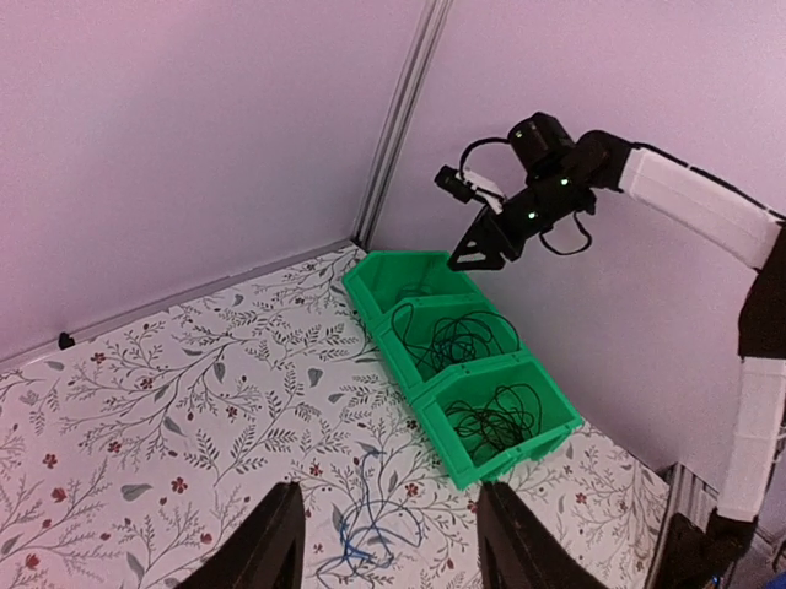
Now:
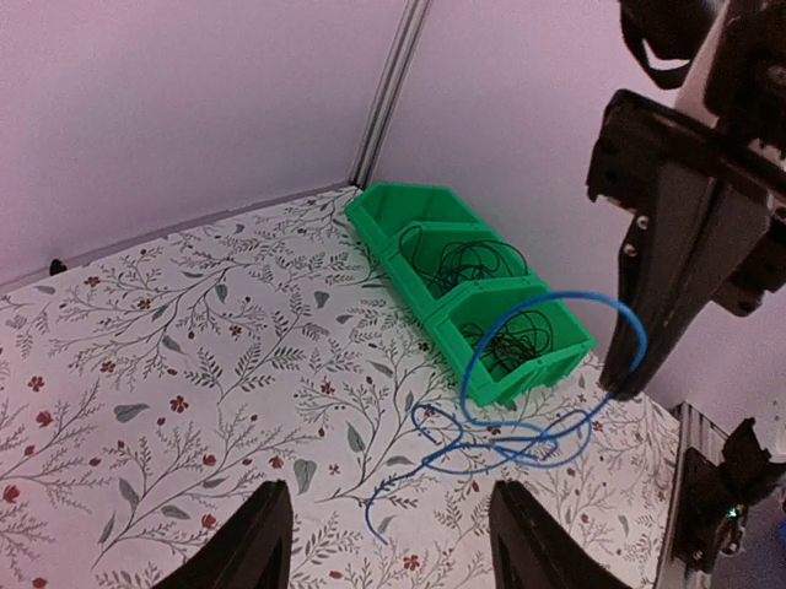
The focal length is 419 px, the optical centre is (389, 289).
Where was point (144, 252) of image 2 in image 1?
[146, 326]
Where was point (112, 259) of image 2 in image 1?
[116, 334]
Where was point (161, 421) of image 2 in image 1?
[163, 501]
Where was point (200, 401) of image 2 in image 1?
[198, 483]
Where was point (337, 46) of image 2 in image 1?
[332, 111]
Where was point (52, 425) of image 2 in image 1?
[66, 501]
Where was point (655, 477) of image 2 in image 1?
[635, 547]
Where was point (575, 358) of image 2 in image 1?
[558, 439]
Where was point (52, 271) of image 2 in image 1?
[61, 345]
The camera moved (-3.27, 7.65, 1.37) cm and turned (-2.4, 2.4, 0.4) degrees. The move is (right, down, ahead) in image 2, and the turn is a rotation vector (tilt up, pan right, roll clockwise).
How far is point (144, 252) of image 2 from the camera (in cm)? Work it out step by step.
In image 1: (146, 326)
Lens distortion: too large to triangulate
Depth ≈ 45.0 cm
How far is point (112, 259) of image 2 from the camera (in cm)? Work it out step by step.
In image 1: (116, 334)
Lens distortion: too large to triangulate
Depth ≈ 42.2 cm
